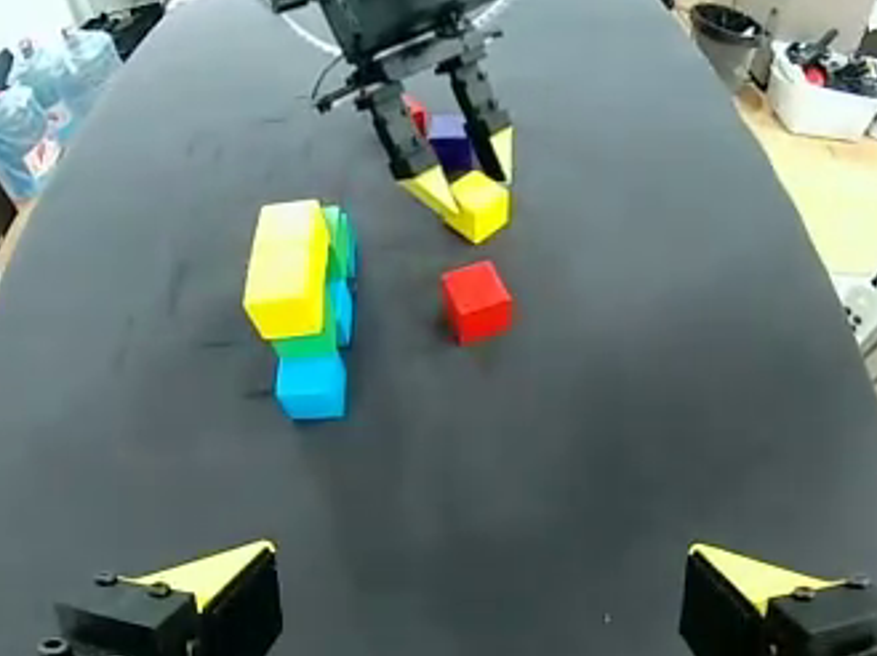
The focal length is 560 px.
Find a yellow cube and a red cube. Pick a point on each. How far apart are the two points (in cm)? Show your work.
Yellow cube: at (486, 204), depth ≈ 34.4 cm
Red cube: at (481, 302), depth ≈ 30.4 cm
Difference across the image ≈ 6.6 cm
Depth difference = 34.4 - 30.4 = 4.0 cm
Distance = √(difference across the image² + depth difference²) = √(6.6² + 4.0²) = 7.7 cm
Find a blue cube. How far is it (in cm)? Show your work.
Location: (307, 382)
Edge pixels: (275, 388), (345, 388)
Apparent span = 345 - 275 = 70 px
Actual span ≈ 3.7 cm
Distance = focal length · actual span / apparent span = 560 · 3.7 / 70 = 29.6 cm
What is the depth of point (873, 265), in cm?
133.3
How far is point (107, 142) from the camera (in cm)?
45.7
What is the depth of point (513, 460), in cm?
28.8
